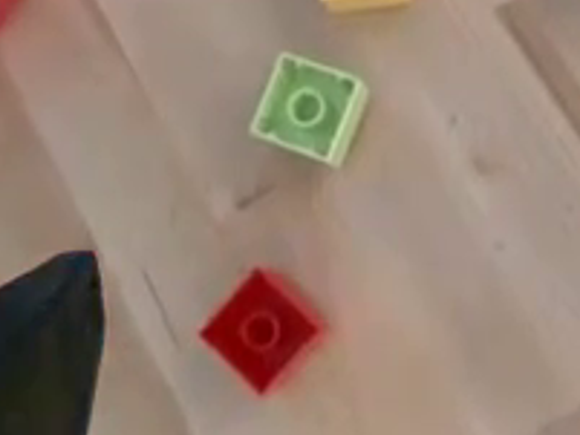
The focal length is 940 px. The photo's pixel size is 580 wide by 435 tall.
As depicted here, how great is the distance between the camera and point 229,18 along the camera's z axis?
0.37 meters

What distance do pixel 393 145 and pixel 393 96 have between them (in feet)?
0.06

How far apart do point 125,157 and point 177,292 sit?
5.8 cm

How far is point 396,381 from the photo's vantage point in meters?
0.34

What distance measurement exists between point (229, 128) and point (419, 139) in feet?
0.24

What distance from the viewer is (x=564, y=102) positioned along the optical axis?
331 mm

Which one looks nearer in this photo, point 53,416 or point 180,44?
point 53,416

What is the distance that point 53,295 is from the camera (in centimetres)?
9.4

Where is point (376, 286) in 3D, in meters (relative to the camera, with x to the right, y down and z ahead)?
(0.032, 0.025, 0.344)

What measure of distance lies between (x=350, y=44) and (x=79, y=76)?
0.367 ft

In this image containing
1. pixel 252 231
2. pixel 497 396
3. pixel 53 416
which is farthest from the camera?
pixel 252 231

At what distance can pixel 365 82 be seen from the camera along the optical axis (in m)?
0.35

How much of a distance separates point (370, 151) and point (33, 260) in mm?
141

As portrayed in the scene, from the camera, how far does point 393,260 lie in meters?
0.34

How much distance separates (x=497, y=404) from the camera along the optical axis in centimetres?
32.9

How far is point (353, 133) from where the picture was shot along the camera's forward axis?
33.9cm

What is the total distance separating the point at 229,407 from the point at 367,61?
0.14 m

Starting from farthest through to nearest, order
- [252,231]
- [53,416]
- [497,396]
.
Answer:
[252,231], [497,396], [53,416]

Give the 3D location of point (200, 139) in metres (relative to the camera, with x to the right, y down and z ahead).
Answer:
(-0.034, -0.031, 0.366)

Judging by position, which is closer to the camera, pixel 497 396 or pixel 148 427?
pixel 497 396

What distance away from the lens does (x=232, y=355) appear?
33.4 centimetres

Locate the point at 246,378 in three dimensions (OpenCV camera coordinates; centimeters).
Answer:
(-1.4, 5.5, 33.0)

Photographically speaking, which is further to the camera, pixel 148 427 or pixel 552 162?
pixel 148 427
